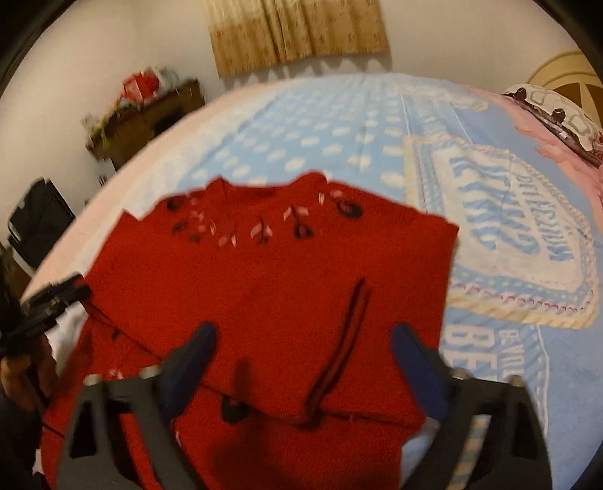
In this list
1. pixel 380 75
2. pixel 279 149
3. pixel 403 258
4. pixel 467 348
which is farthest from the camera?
pixel 380 75

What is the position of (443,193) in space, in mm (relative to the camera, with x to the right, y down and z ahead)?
(155, -74, 219)

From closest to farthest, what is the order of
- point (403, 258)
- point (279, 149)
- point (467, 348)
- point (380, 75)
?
point (467, 348), point (403, 258), point (279, 149), point (380, 75)

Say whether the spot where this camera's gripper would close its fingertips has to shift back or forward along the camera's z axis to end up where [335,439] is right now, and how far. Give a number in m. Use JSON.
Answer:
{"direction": "back", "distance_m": 0.034}

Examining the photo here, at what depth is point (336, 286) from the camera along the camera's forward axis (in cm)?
16.1

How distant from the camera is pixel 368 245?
18.3 centimetres

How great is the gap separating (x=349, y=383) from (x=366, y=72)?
2.081 metres

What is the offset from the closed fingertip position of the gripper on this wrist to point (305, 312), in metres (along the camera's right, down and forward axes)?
(0.000, -0.003, 0.018)

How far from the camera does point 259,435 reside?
4.08 inches

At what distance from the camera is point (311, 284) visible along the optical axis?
166mm

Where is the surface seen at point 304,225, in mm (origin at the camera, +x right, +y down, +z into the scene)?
(0, -32, 215)

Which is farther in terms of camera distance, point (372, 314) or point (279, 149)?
point (279, 149)

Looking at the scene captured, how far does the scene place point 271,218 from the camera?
0.765ft

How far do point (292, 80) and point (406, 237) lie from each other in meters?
1.088

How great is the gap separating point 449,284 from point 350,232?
95 mm

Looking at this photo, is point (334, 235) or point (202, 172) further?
point (202, 172)

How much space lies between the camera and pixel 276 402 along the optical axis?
0.108 m

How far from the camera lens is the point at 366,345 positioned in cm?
12.7

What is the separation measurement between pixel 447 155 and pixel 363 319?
0.282m

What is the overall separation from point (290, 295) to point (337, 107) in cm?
48.2

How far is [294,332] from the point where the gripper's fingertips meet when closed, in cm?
1.3

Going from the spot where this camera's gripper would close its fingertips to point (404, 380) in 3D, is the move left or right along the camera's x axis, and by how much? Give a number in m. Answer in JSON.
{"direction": "right", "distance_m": 0.053}

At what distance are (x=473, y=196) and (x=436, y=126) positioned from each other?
0.213 metres

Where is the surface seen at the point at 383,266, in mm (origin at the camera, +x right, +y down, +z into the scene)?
(58, 5, 165)

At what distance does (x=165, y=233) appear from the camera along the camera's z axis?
26.4 cm

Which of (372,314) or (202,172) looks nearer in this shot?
(372,314)

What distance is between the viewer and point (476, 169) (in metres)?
0.236
